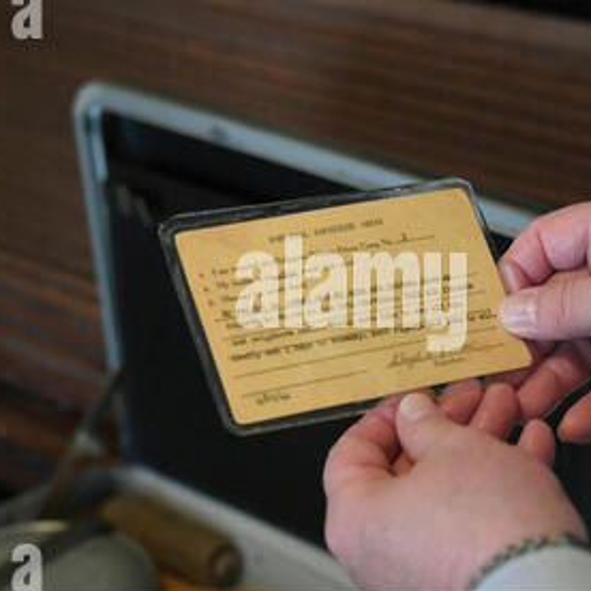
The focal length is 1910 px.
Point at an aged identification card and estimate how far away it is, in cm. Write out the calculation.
Pixel: (341, 300)
Endpoints: (187, 313), (499, 288)
Apparent size = sqrt((499 - 187)**2 + (313 - 288)**2) = 313 px
True size ~ 12.3 cm
Depth = focal length * true size / apparent size = 1910 * 12.3 / 313 = 75.1 cm
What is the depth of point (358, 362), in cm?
73.6
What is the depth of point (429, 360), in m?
0.748
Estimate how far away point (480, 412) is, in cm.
76.1
